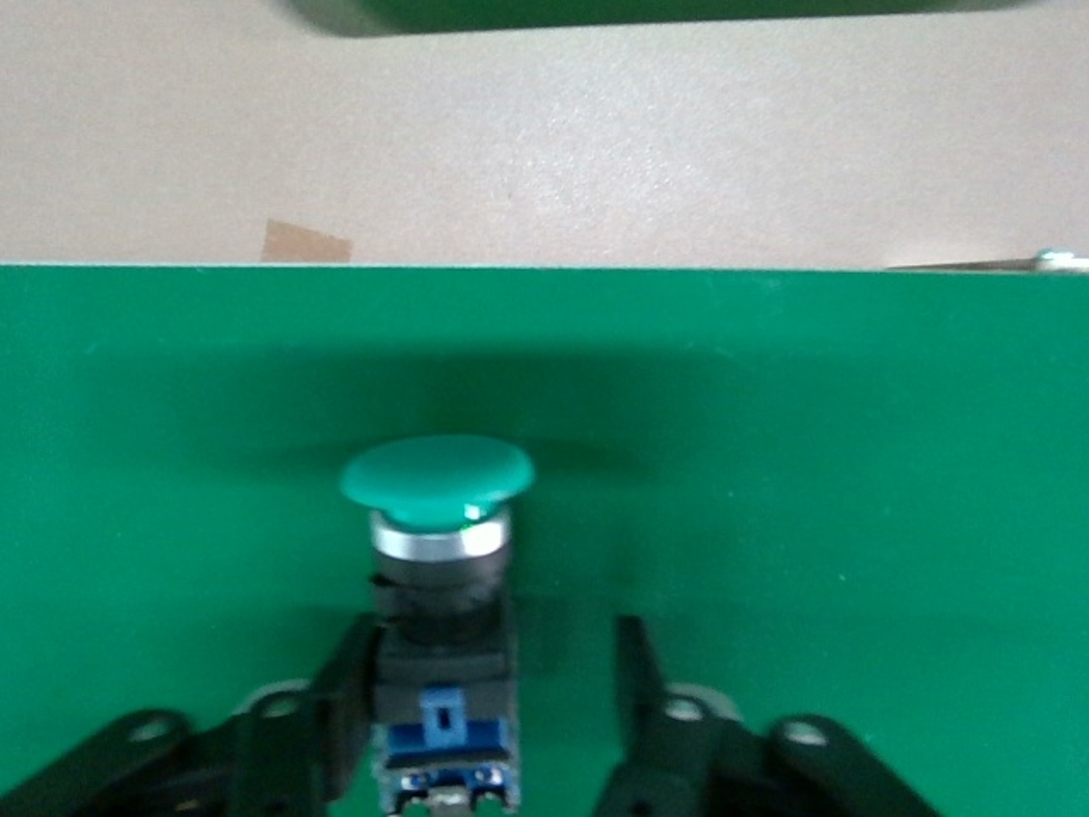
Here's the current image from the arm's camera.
[request] To move the green tray at x=822, y=472 toward the middle of the image, do I slide it left or right?
[reply] Left.
[request] Imagine wiping the image blank with a sideways stroke beginning at the right border. Does the green tray at x=822, y=472 vanish ahead of the centre point?
[reply] Yes.
